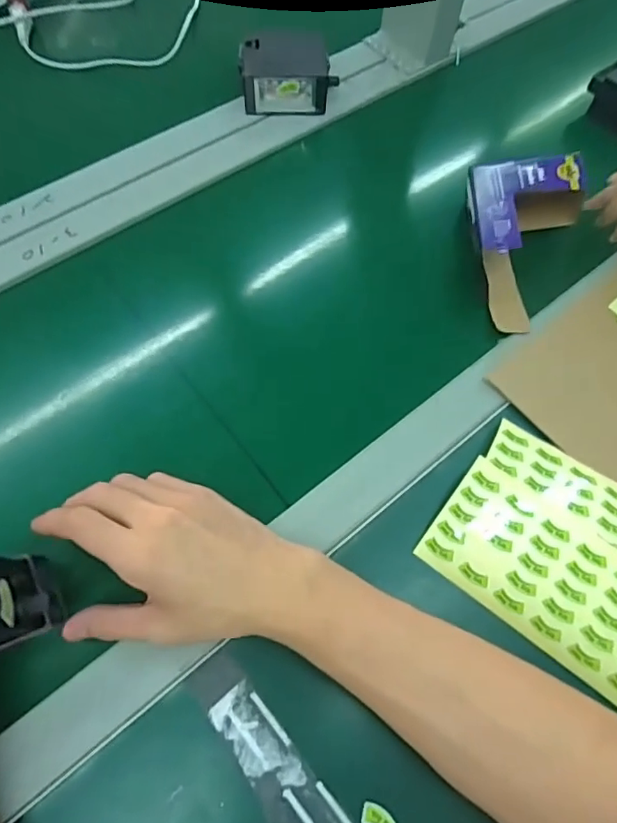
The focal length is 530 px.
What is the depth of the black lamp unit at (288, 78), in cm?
54.7
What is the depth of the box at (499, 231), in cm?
44.9
